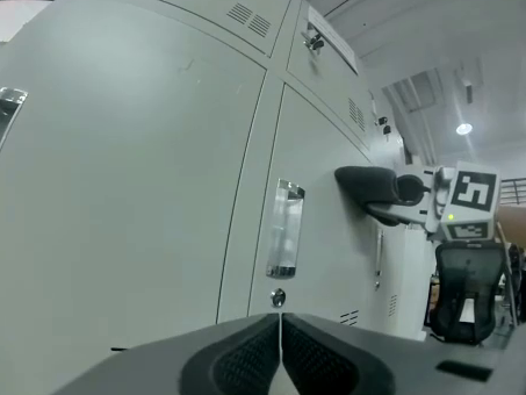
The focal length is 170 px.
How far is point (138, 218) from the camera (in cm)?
10.7
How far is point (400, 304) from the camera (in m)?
0.505
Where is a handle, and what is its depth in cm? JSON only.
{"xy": [283, 229], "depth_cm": 19.0}
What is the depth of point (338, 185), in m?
0.265
